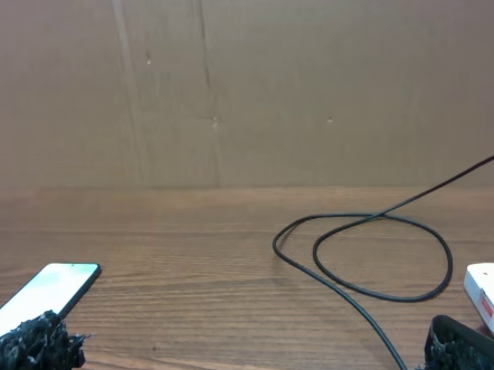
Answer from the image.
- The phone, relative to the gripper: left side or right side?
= left
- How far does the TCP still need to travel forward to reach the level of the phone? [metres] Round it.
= 0.26
